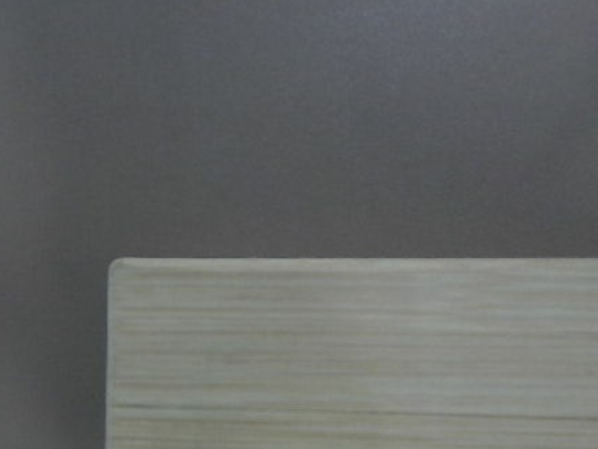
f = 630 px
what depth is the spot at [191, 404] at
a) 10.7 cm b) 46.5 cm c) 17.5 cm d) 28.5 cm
c

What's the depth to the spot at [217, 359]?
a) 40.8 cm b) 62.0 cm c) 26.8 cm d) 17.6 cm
d

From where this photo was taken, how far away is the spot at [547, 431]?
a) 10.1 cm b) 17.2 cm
b

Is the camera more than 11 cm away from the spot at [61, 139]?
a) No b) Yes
b

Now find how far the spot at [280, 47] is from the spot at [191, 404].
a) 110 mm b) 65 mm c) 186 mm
a

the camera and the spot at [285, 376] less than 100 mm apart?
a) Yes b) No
b

